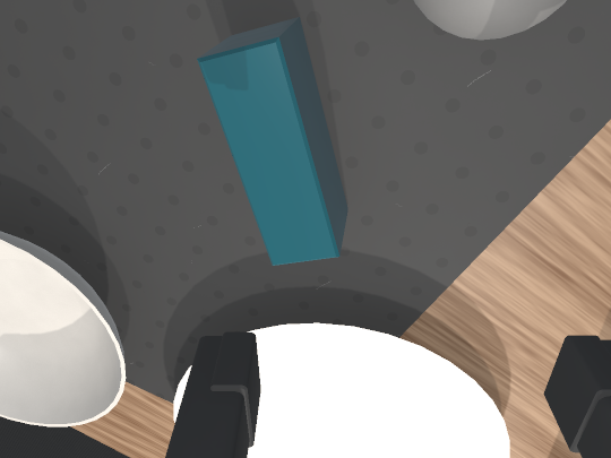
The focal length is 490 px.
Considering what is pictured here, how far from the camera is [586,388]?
0.364ft

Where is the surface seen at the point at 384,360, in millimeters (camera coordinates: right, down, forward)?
(53, 88, 326)

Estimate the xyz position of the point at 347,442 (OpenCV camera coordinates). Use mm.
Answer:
(34, 171, 387)

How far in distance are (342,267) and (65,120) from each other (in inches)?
7.15

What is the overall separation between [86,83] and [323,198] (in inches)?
5.80

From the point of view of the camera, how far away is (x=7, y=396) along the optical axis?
1.243 ft

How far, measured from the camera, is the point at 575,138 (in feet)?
0.79

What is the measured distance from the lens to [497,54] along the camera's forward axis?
0.746 feet

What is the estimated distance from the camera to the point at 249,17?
236 mm

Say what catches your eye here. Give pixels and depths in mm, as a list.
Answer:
- plate (367, 428): 374 mm
- bowl (26, 333): 378 mm
- block (278, 139): 211 mm

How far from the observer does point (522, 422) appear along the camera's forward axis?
0.35 metres

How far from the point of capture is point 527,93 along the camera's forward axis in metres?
0.23

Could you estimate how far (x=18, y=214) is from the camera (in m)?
0.32

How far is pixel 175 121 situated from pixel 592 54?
0.674 ft

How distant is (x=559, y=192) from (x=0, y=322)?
0.40 metres
